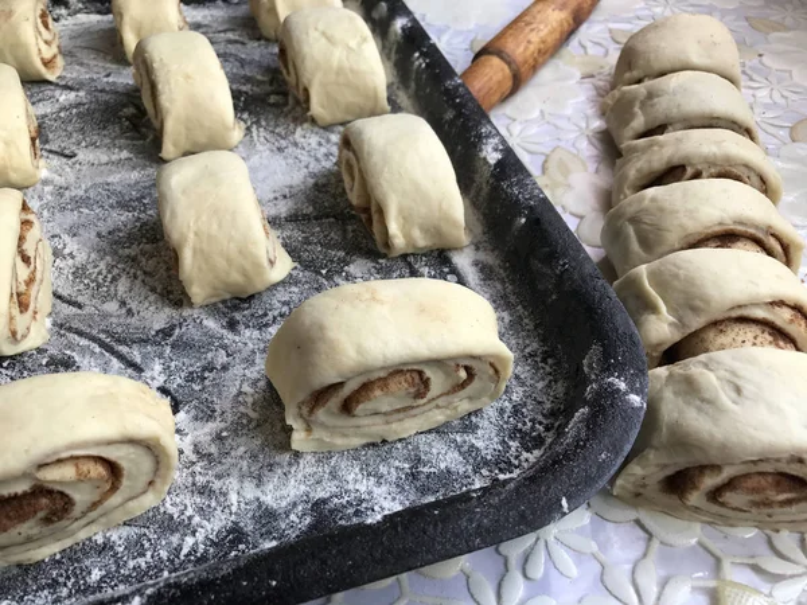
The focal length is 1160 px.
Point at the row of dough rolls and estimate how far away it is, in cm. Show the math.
Pixel: (708, 285)
Opposite edges: (671, 19), (736, 523)
Size in pixels = √((736 − 671)² + (523 − 19)²) = 508 px
Physical size ≈ 17.6 cm
Distance = focal length × physical size ÷ size in pixels = 1160 × 17.6 ÷ 508 = 40.2 cm
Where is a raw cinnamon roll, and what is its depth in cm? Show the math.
Pixel: (385, 362)
Opposite edges: (275, 383), (498, 338)
Size in pixels = √((498 − 275)² + (383 − 338)²) = 227 px
Physical size ≈ 7.2 cm
Distance = focal length × physical size ÷ size in pixels = 1160 × 7.2 ÷ 227 = 36.8 cm
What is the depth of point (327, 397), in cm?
36.2
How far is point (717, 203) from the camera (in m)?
0.426
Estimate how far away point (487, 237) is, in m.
0.431
